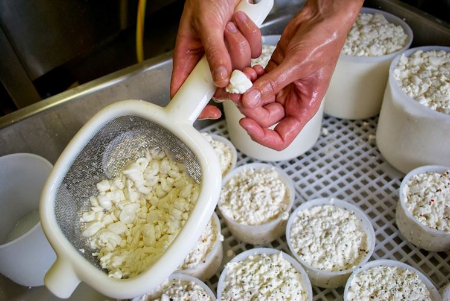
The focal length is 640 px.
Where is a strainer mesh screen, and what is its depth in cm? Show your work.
Position in the image: (109, 166)
Endpoints: (57, 218), (159, 125)
Span in pixels = sqrt((159 - 57)**2 + (218 - 125)**2) = 138 px
Actual span ~ 12.7 cm
Depth = focal length * actual span / span in pixels = 640 * 12.7 / 138 = 58.9 cm
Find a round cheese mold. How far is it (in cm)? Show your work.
Position in the image: (258, 148)
Endpoints: (262, 37), (282, 159)
Span in pixels = sqrt((282 - 262)**2 + (159 - 37)**2) = 124 px
Actual span ~ 14.7 cm
Depth = focal length * actual span / span in pixels = 640 * 14.7 / 124 = 75.9 cm
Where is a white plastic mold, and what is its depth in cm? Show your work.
Position in the image: (362, 79)
Endpoints: (337, 117), (399, 18)
Span in pixels = sqrt((399 - 337)**2 + (117 - 18)**2) = 117 px
Actual span ~ 14.1 cm
Depth = focal length * actual span / span in pixels = 640 * 14.1 / 117 = 77.1 cm
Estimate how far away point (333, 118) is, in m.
0.830
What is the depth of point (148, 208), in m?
0.581
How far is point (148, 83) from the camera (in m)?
0.752
